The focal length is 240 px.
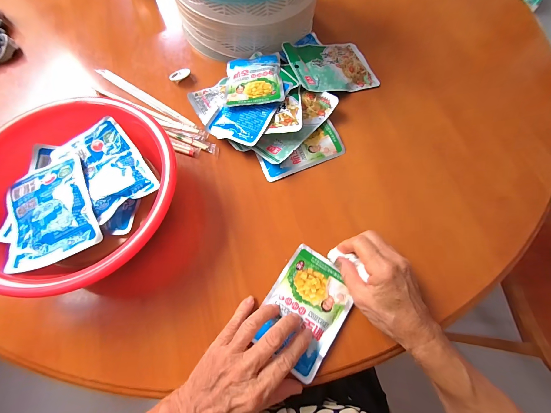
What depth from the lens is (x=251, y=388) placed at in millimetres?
221

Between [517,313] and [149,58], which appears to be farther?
[517,313]

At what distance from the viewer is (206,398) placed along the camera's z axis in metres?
0.225

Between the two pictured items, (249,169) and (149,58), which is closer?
(249,169)

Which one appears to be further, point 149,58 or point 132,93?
point 149,58

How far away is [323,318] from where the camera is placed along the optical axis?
0.281m

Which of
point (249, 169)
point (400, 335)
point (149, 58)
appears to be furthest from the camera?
point (149, 58)

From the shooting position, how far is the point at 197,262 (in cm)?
30.9

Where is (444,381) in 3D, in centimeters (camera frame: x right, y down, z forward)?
(15.6, 16.2, 22.6)

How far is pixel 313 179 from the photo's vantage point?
351 mm

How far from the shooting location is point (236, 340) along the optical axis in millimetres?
239

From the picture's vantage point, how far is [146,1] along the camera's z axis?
51.1 centimetres

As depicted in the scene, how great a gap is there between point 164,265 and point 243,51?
1.185 feet

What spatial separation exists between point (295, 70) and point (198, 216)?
272mm

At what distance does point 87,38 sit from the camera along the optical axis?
455 millimetres

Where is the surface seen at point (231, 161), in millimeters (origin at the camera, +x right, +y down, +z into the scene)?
(-65, -65, 358)

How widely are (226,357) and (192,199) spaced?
0.196 metres

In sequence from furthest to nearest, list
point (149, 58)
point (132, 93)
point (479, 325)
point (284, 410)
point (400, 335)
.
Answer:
point (479, 325) > point (149, 58) > point (132, 93) > point (284, 410) > point (400, 335)

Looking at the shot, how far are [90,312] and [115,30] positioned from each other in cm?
49.9

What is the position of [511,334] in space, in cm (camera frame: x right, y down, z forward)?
(85.1, 46.2, 88.3)

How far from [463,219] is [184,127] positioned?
42.1 centimetres

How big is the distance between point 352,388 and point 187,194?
0.390 metres

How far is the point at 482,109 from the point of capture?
0.398 metres
